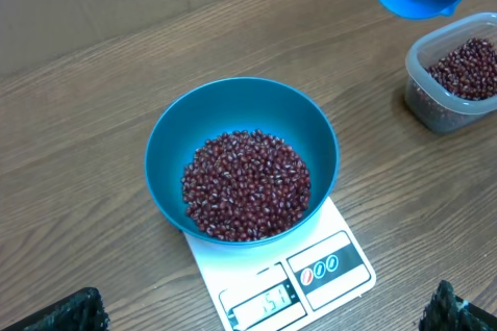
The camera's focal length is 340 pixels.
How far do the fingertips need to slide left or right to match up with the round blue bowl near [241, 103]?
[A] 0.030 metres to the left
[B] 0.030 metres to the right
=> A
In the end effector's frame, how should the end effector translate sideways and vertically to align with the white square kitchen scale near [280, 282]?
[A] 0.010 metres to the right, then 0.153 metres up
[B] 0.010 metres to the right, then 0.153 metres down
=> B
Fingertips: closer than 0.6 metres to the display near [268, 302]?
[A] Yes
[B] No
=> A
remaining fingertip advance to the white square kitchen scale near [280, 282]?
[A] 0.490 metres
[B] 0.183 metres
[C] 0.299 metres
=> B
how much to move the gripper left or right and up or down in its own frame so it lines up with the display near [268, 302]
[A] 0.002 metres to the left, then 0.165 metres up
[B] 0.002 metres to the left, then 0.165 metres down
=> B
